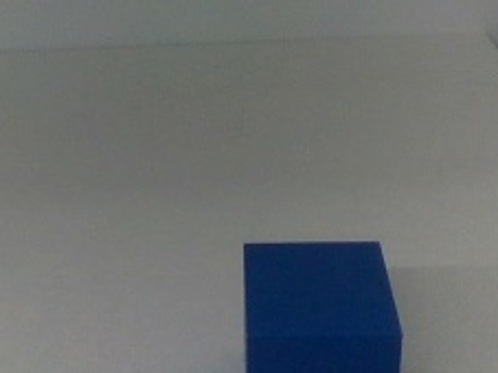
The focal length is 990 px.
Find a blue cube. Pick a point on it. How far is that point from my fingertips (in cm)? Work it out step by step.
Where the fingertips would meet: at (235, 312), depth ≈ 11.9 cm
Blue cube: at (321, 334), depth ≈ 31.5 cm
Forward = object depth − fingertip depth = 31.5 − 11.9 = 19.6 cm
Right of the fingertips ≈ 3.9 cm
Down from the fingertips ≈ 6.0 cm
Distance = √(forward² + right² + down²) = √(19.6² + 3.9² + 6.0²) = 20.9 cm
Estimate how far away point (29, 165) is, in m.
0.53
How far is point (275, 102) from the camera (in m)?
0.59
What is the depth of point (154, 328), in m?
0.40
